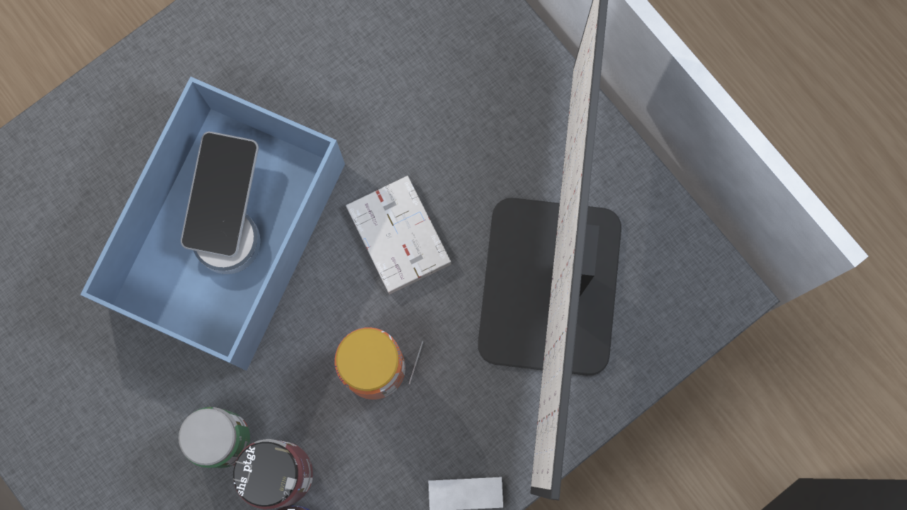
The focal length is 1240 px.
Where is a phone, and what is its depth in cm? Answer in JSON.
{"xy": [220, 194], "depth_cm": 157.5}
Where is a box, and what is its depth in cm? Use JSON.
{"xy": [398, 234], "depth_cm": 160.1}
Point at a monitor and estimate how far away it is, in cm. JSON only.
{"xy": [532, 268], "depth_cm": 160.6}
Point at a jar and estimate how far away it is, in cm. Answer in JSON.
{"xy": [370, 363], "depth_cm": 146.7}
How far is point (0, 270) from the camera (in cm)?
161.8
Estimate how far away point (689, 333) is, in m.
1.60
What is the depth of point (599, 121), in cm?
165.0
